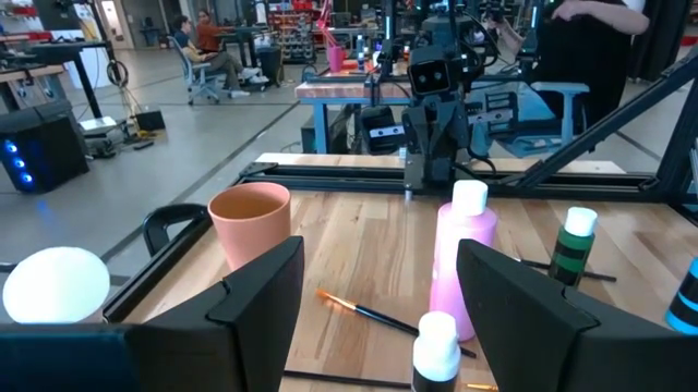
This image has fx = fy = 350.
Stretching a string straight from the camera to each, which of the white cap @ <580, 222> or the tiny bottle @ <434, 352> needs more string? the white cap
A person facing the same way as the camera: which side of the tiny bottle @ <434, 352> is the white cap @ <580, 222> on for them, left or right? right
In a depth visualization where nearer surfaces are drawn brighter, which would appear brighter, the white cap @ <580, 222> or the tiny bottle @ <434, 352>? the tiny bottle
Splitting the photo down the middle, which half would be safe to throw away if the pink bottle @ <466, 217> is needed, left or right? left
In a horizontally flipped copy of this photo, which side of the white cap @ <580, 222> would the pink bottle @ <466, 217> be on: right or left? right
If you swept your eyes down from the top edge of the picture, which of the tiny bottle @ <434, 352> or the white cap @ <580, 222> would you come to first? the white cap
